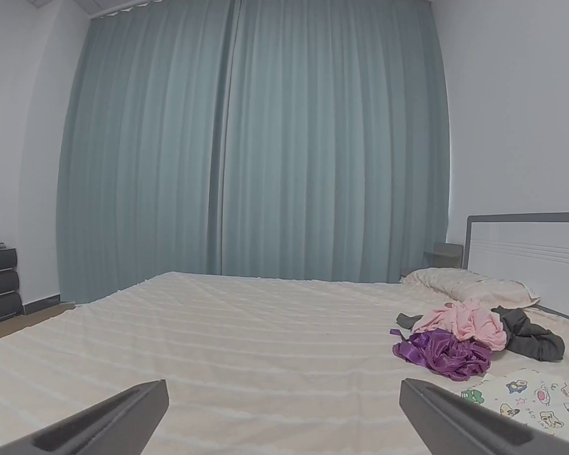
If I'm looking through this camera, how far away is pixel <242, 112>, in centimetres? ~184.7cm
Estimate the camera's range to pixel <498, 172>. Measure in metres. ~1.264m
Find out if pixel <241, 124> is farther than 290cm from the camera No
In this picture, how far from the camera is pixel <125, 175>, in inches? ~73.2in
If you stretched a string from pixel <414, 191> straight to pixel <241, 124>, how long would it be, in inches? ~53.9in
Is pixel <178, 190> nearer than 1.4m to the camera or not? No
